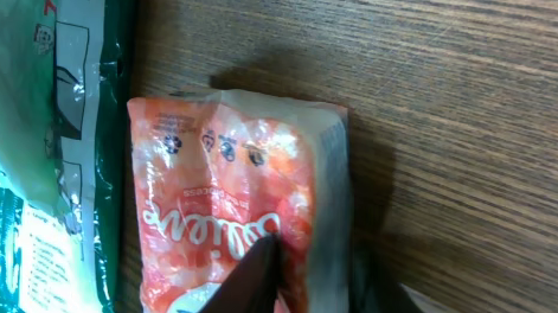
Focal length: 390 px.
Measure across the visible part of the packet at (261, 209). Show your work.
True span ≈ 5.7 cm
Edge pixels: (136, 209), (351, 209)
Span in the image = 351 - 136 = 215 px
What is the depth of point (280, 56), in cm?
10.4
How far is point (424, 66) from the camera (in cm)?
8.6
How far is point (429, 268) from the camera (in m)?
0.093
